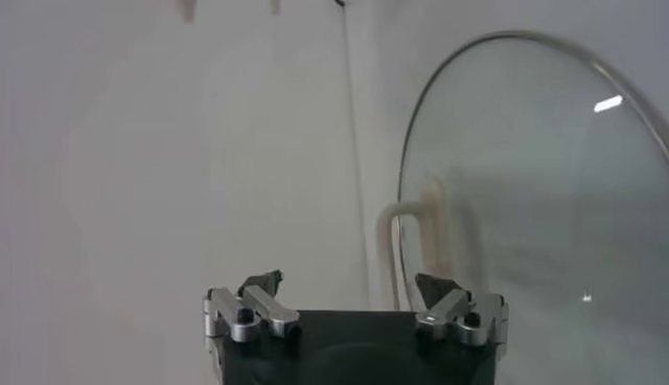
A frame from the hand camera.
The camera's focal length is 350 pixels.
- Tell me how far into the scene the surface at (582,357) sits, measured from the camera. In cm, please.
- The distance between the lens and the surface at (582,357) is 16.9 centimeters.
- Estimate the real-world distance between the surface at (437,75) and the surface at (557,266). In cm, please.
- The direct distance between the surface at (437,75) and the surface at (557,266) works out to 17.1 centimeters.
- In this image, is the surface at (469,59) over 37 centimeters away from the camera?
- no
- Work out how far the surface at (582,357) is from the surface at (566,319). In cm, please.
- The segment joining the surface at (582,357) and the surface at (566,319) has a length of 1.8 centimeters.
- Say whether the surface at (490,92) is located less than 50 centimeters from the camera that shot this.
- yes
- Is the surface at (566,319) nearer to the camera than the surface at (437,75), or the other way round?
- The surface at (437,75) and the surface at (566,319) differ in depth, and the closer of them is the surface at (566,319).
- Estimate depth: the surface at (386,261). In cm, please.
- The estimated depth of the surface at (386,261) from the camera is 45.5 centimeters.
- Taking 12 centimeters as the threshold, is the surface at (557,266) beyond it from the camera?
- yes
